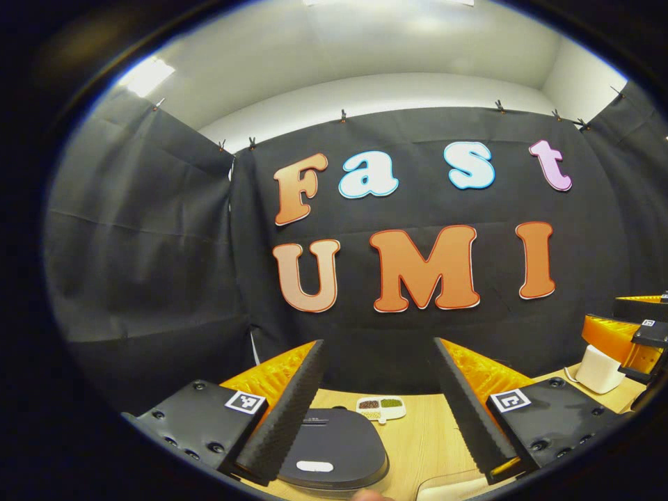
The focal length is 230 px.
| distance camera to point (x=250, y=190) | 108 centimeters |
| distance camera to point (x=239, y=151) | 111 centimeters |
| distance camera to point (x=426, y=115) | 71 centimeters |
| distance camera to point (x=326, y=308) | 80 centimeters |
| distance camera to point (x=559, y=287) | 40 centimeters |
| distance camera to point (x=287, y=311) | 92 centimeters |
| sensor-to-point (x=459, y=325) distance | 56 centimeters |
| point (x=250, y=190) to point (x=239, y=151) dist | 33 centimeters |
